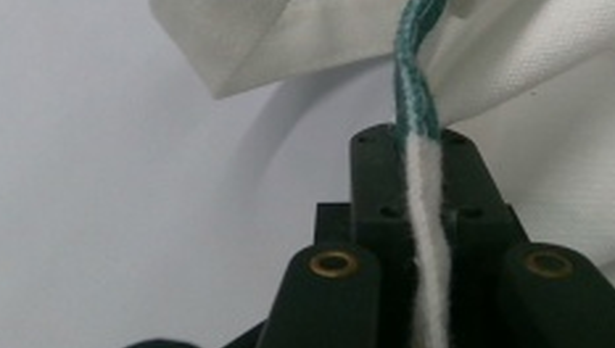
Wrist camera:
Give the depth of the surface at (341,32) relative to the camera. 17.3 centimeters
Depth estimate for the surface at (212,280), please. 18.3 centimeters
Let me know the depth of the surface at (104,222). 20.0 centimeters
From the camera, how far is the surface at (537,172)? 13.8 centimeters
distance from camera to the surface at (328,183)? 17.9 centimeters
